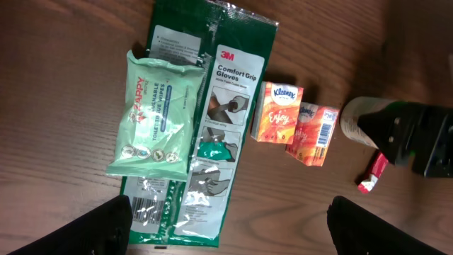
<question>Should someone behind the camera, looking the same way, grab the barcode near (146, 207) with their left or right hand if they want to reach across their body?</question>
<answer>right</answer>
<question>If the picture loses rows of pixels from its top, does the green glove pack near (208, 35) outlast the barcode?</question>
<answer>no</answer>
